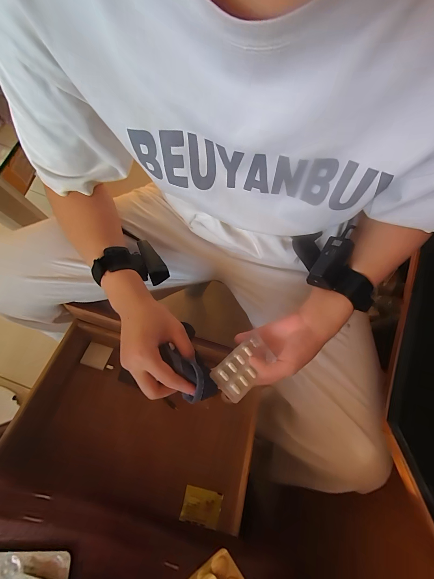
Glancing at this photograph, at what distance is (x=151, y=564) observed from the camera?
29.2 centimetres

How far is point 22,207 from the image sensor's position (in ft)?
2.168

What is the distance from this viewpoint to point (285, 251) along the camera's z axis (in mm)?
375

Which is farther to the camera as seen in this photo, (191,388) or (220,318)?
(220,318)

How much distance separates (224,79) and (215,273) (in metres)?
0.306

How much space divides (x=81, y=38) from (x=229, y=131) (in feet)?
0.397

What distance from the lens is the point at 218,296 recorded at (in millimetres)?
814

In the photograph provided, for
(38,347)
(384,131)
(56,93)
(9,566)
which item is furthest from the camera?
(38,347)

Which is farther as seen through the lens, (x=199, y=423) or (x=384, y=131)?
(x=199, y=423)

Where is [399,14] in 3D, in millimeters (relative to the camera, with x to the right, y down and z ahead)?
(99, -149, 138)

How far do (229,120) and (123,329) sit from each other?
26.4 centimetres

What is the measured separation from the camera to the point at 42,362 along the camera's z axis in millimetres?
778

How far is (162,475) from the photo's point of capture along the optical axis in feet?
1.574

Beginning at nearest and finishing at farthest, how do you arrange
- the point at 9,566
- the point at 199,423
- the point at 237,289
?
the point at 9,566 → the point at 237,289 → the point at 199,423

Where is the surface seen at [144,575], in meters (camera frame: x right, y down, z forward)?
(-0.079, 0.316, 0.281)

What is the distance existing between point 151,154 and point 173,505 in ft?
1.827

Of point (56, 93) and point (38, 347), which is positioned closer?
point (56, 93)

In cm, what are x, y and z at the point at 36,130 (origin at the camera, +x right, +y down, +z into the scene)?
(-19.4, -17.1, 28.1)

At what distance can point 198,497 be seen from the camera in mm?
460

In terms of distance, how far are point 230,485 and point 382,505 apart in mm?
247

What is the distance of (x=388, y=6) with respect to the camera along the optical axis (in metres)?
0.136

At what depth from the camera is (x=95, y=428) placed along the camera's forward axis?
47.7 centimetres

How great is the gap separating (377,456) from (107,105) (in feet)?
1.652
